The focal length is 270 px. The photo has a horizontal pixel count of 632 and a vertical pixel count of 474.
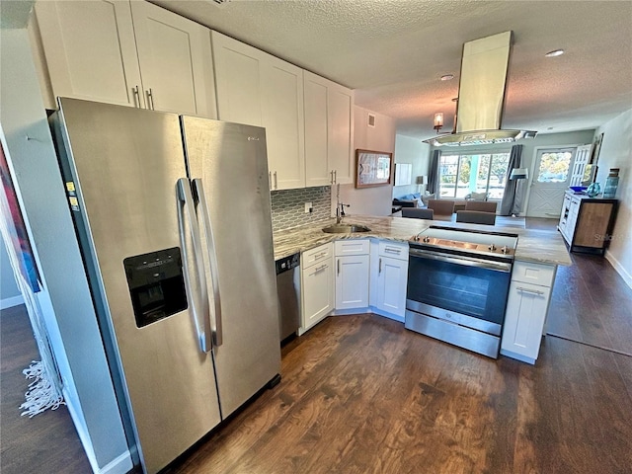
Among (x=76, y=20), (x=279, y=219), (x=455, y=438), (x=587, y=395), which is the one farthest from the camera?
(x=279, y=219)

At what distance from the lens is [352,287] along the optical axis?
2861 mm

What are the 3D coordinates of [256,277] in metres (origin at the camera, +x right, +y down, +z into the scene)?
(-0.37, 0.26, 1.71)

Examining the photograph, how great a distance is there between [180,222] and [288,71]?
5.78 feet

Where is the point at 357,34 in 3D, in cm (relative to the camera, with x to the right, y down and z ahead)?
(29, -142, 191)

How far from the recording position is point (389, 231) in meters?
2.80

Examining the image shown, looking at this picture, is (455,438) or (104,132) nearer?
(104,132)

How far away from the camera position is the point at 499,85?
207 cm

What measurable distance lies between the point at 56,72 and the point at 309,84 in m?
1.87

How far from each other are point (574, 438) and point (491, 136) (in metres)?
1.98

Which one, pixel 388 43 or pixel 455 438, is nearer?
pixel 455 438

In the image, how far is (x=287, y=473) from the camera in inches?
55.7

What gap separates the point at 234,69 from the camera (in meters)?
1.96

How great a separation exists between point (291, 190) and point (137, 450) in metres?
2.31

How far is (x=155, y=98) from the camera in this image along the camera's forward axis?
1578 millimetres

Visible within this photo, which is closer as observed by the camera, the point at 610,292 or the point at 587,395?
the point at 587,395

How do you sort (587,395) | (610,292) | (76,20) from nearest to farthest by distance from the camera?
(76,20) → (587,395) → (610,292)

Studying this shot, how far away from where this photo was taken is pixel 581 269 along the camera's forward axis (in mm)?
4164

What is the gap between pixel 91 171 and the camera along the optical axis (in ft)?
3.43

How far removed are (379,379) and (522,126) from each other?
7.24 metres

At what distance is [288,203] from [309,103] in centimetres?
100

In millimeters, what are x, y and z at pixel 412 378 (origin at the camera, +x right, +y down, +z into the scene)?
(722, 1063, 2055)

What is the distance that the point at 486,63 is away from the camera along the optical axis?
2066 millimetres
